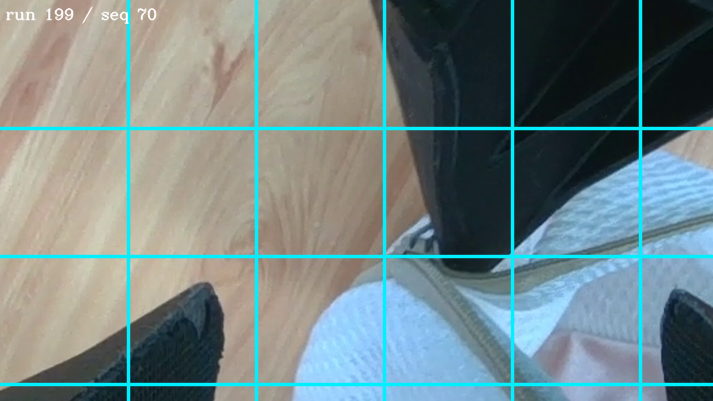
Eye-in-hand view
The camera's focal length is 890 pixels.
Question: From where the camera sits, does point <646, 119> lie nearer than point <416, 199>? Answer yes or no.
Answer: Yes

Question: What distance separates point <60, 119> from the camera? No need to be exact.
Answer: The depth of point <60, 119> is 34cm.

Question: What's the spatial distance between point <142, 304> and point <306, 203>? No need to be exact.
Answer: The segment joining point <142, 304> and point <306, 203> has a length of 7cm.

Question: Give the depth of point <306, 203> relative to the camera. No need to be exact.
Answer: The range from the camera to point <306, 203> is 33cm.

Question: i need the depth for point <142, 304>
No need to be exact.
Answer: In this image, the depth of point <142, 304> is roughly 33cm.

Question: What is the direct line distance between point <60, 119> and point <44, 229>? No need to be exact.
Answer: Straight-line distance, point <60, 119> to point <44, 229>: 4cm.

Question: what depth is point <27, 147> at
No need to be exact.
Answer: The picture puts point <27, 147> at a depth of 34cm.

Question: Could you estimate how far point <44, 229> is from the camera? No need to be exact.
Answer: Point <44, 229> appears at a camera distance of 34cm.

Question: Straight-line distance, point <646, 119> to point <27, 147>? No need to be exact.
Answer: The actual distance between point <646, 119> and point <27, 147> is close to 26cm.

